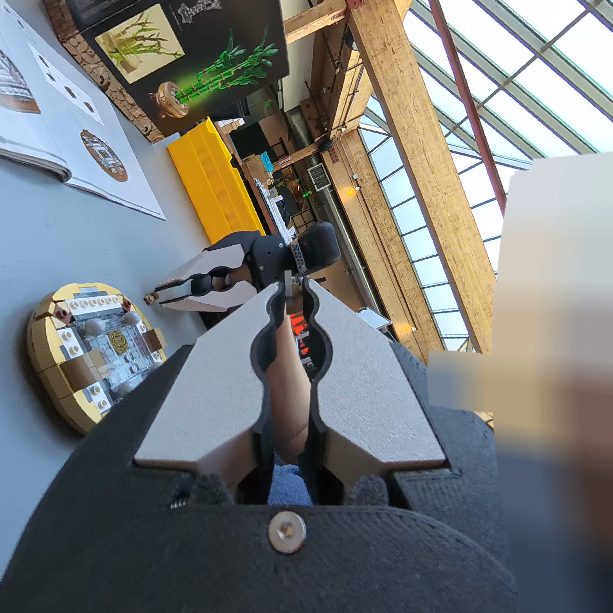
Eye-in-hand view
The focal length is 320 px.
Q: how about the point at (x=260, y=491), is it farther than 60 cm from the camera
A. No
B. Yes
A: A
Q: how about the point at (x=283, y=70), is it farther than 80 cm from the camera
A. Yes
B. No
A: B
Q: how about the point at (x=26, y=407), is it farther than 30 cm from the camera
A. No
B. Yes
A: A
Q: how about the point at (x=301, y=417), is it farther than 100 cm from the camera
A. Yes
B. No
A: B
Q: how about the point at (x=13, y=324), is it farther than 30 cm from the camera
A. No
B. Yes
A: A
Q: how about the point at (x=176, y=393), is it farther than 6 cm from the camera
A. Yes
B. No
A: A
